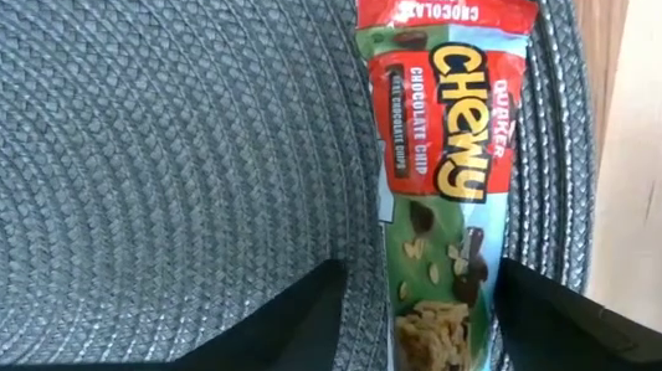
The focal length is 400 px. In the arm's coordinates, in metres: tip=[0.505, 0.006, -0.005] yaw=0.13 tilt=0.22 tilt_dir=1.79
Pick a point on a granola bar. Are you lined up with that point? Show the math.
Granola bar: at (442, 217)
Where the gripper would land: (419, 273)
Offset right in the image ≈ 0.003 m
Offset up in the image ≈ 0.020 m
Image right, in the arm's axes = (cos(yaw), sin(yaw)) = (cos(0.13), sin(0.13)) = (0.992, 0.130)
Image up, in the arm's axes = (-sin(yaw), cos(yaw)) = (-0.130, 0.992)
Move = offset right × image right + offset up × image up = 0.003 × (0.992, 0.130) + 0.020 × (-0.130, 0.992) = (0.000, 0.020) m
Target = tip + move = (0.505, 0.006) + (0.000, 0.020) = (0.505, 0.026) m
Distance to move = √(0.000² + 0.020²) = 0.02000 m
Lined up (within 0.02 m)? 0.02000 ≥ 0.02, so no
